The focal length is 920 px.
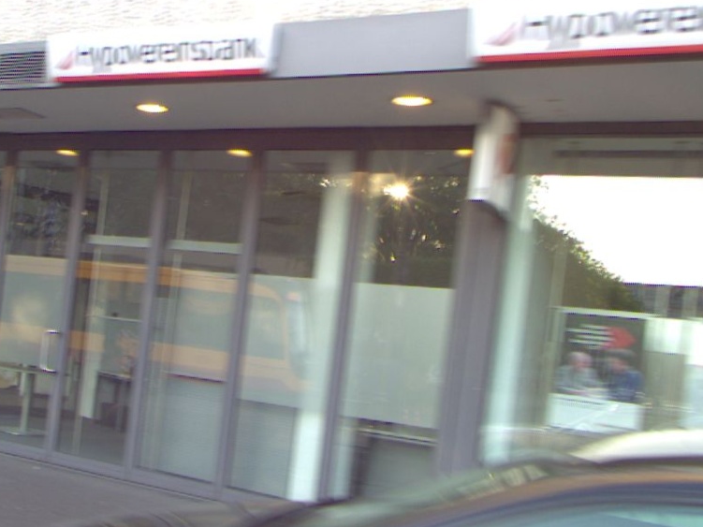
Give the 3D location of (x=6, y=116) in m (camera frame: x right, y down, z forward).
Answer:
(-2.97, -1.24, 7.74)

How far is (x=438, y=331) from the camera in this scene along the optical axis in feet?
23.1

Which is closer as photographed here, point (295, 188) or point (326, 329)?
point (326, 329)

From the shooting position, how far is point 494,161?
6358mm

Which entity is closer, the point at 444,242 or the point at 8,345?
the point at 8,345

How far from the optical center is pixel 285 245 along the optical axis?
574 inches

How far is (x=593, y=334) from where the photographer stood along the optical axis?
7.13m

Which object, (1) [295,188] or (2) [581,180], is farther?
(1) [295,188]

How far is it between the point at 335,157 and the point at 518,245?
63.3 inches

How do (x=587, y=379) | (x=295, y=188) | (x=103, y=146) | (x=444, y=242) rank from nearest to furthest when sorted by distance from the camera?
(x=587, y=379) < (x=103, y=146) < (x=295, y=188) < (x=444, y=242)

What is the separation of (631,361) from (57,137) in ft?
17.3

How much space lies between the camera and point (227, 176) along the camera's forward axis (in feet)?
32.0

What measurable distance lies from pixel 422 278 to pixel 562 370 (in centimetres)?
643

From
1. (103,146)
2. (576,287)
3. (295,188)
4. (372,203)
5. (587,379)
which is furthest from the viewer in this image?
(295,188)

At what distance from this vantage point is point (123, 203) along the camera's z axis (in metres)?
12.4

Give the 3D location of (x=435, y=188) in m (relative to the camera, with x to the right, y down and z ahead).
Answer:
(0.78, -0.69, 9.35)

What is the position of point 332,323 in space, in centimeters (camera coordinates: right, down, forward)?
(-16, 46, 744)

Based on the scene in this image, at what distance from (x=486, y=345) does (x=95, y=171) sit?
530 centimetres

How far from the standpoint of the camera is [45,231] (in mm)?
15201

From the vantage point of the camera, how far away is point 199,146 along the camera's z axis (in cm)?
794

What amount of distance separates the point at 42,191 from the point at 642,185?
7.45 meters

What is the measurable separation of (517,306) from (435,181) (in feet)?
7.29

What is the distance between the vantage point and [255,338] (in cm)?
764
